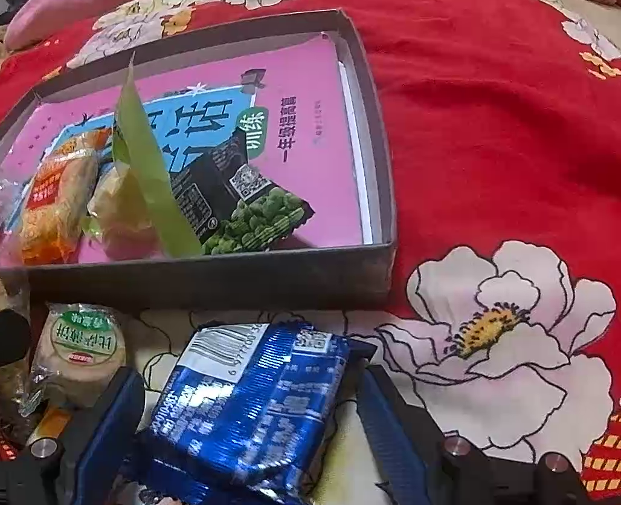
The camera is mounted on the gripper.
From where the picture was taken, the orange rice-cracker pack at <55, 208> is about 6.0 inches away.
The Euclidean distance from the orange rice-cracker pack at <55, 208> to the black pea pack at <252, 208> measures 4.1 inches.
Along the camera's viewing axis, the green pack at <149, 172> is 4.5 inches out.
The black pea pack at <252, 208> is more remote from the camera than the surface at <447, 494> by 2.9 inches.
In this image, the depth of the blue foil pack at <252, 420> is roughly 3.5 inches.
